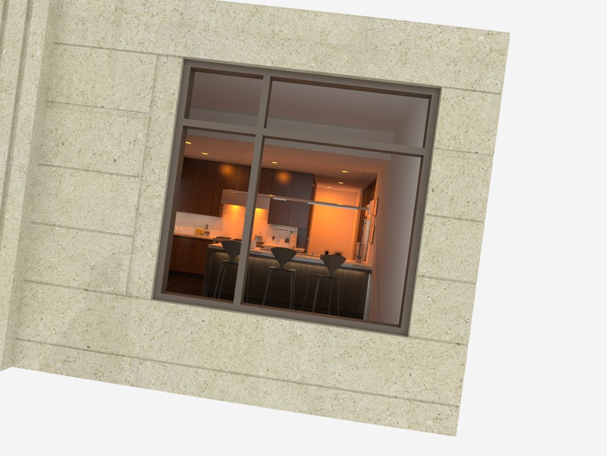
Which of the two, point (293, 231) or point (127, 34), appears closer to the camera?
point (127, 34)

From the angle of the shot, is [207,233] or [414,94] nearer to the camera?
[414,94]

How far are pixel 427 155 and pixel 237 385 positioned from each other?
8.62 feet

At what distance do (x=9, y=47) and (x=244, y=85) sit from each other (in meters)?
2.49

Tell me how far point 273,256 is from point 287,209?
10.2 ft

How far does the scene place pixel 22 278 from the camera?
15.7ft

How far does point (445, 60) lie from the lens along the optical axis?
4561mm

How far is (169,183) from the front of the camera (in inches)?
188

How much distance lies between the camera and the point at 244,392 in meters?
4.65

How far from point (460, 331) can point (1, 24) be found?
4.89 metres

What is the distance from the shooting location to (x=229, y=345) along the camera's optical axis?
4657 millimetres

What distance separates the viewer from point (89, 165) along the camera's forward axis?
15.6 feet

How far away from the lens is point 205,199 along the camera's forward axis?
1166cm

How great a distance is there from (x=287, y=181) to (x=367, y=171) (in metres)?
2.32

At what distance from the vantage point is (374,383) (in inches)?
180

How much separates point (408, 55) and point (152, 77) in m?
2.29

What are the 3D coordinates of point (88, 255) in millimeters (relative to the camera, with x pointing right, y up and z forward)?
(-1946, -250, 4760)

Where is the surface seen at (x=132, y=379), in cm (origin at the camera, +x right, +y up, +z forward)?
(-154, -136, 472)

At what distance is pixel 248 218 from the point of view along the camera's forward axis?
4.74m

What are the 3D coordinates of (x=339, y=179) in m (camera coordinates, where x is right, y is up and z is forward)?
(0.83, 1.11, 12.10)
